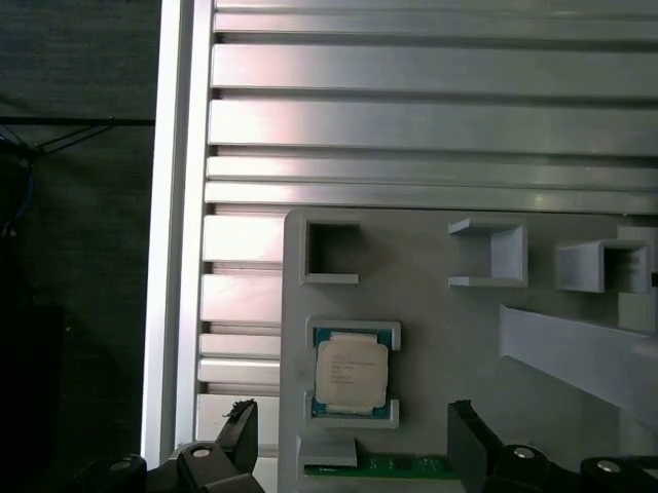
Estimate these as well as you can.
<question>depth of the green memory stick located at [380, 466]</question>
<answer>approximately 241 mm</answer>
<question>does the camera sit more than 590 mm from the ribbed metal table located at [411, 124]
Reply YES or NO.</question>
<answer>NO</answer>
<question>Which of these is closer to the viewer: the point at [604, 309] or the point at [617, 391]?</question>
<answer>the point at [617, 391]</answer>
<question>Which of the point at [516, 54] and the point at [131, 199] is at the front, depth-wise?</question>
<answer>the point at [516, 54]</answer>
